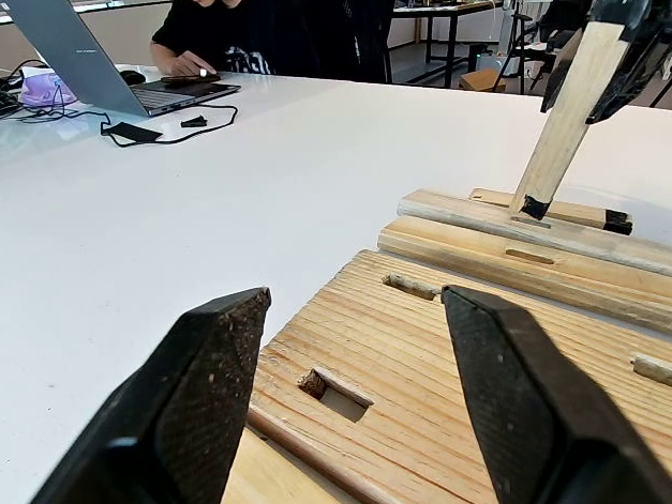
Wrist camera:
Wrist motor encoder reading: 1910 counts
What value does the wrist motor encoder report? The wrist motor encoder reports 1910 counts.
How much distance separates the camera from the spot located at (563,111), in inches? roughly 8.4 in
Let me know the depth of the surface at (74,332). In inches, please. roughly 8.8 in
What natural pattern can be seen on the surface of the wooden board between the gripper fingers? The wooden board displays a visible wood grain pattern of streaks and lines.
How far is the spot located at (563,111) to the surface at (477,234), in inches? roughly 3.7 in
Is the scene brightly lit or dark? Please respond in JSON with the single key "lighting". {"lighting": "brightly lit"}
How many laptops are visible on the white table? There is one laptop visible on the white table.
